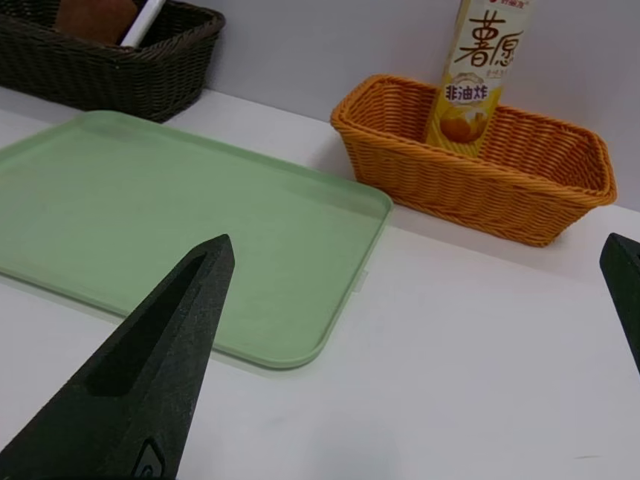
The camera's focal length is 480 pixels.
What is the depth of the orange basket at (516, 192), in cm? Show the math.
Physical size ≈ 27.6 cm
Opposite edges: (331, 123), (613, 201)
Size in the image = √((613 − 331)² + (201 − 123)²) = 293 px
Depth = focal length × physical size ÷ size in the image = 480 × 27.6 ÷ 293 = 45.2 cm
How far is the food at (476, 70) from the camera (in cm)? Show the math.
Physical size ≈ 5.7 cm
Opposite edges: (446, 62), (503, 79)
Size in the image = √((503 − 446)² + (79 − 62)²) = 59 px
Depth = focal length × physical size ÷ size in the image = 480 × 5.7 ÷ 59 = 46.4 cm
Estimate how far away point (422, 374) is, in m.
0.362
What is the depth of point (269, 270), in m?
0.419
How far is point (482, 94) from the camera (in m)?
0.473
